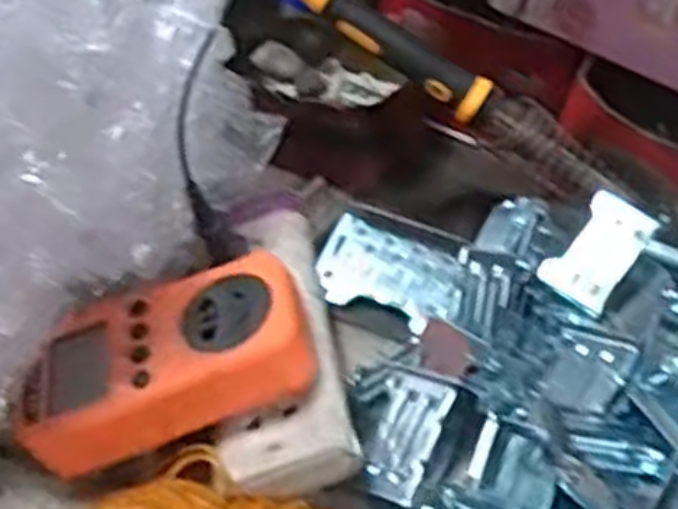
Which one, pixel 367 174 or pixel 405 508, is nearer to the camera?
pixel 405 508

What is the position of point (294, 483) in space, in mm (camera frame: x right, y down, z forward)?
(-18, 97, 428)

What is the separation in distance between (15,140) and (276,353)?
0.433 feet

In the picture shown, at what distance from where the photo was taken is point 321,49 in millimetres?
632

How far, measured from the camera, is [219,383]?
42.3cm

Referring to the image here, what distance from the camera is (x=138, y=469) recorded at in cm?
44.5

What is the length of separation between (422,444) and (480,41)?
0.256m

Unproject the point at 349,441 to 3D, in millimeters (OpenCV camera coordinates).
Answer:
(5, 79, 429)

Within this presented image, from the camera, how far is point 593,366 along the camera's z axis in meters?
0.429

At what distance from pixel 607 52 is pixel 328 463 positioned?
0.907 feet

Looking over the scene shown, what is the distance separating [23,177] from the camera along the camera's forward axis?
387mm

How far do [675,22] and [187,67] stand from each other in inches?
9.86

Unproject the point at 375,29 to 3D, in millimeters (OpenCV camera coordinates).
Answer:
(19, -114, 508)

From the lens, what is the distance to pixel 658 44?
1.726ft

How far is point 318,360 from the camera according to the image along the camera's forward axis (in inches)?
17.45

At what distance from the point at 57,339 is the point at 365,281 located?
16.1 cm

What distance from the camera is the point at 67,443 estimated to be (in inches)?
16.88

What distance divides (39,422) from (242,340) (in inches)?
3.65

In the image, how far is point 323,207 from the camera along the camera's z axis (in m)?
0.600
